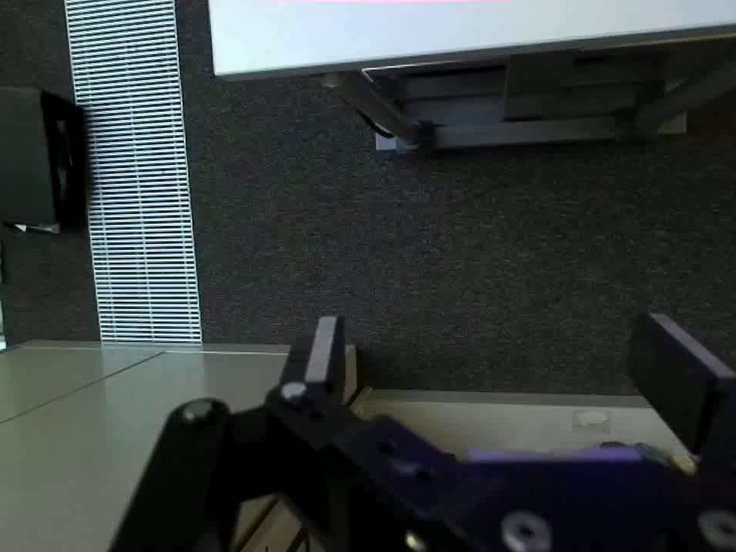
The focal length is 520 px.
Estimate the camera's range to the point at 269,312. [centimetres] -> Somewhere near 132.2 centimetres.
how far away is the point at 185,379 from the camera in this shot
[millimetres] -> It's roughly 1073 millimetres from the lens.
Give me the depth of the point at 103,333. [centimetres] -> Looks like 144.0 centimetres.
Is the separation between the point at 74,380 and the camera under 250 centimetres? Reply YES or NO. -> YES.
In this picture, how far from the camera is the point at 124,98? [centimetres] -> The camera is 133.5 centimetres from the point at 124,98.
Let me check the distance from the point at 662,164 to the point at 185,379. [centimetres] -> About 107.6 centimetres.
